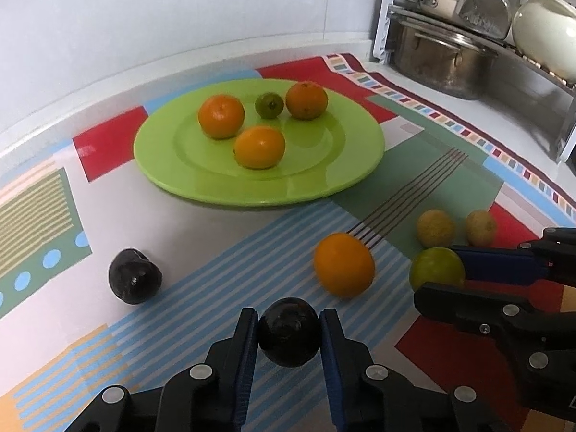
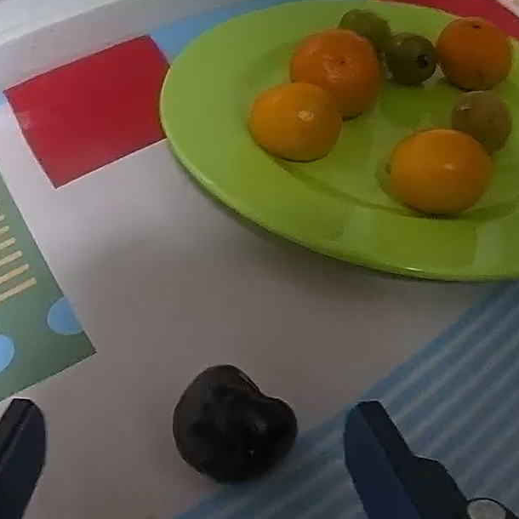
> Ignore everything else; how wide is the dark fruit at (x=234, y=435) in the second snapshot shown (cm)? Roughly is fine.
3 cm.
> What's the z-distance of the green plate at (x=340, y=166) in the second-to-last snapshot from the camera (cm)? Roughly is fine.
21 cm.
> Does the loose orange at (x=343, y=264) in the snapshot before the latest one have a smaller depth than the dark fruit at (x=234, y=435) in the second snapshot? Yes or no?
No.
